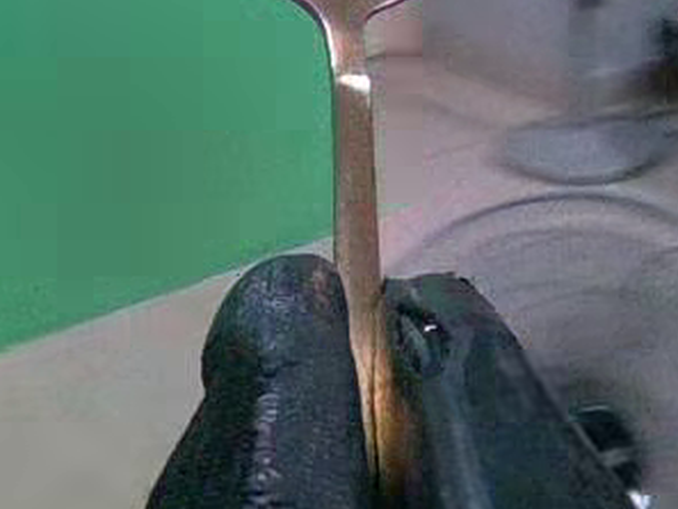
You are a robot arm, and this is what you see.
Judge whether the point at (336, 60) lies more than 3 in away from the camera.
yes
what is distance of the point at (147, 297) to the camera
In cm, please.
It's about 40.7 cm away.
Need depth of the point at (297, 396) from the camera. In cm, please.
7.0 cm from the camera.
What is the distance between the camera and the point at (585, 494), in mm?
The point at (585, 494) sits about 65 mm away.
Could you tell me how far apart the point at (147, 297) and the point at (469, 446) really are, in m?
I get 0.354 m.
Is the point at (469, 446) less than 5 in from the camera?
yes
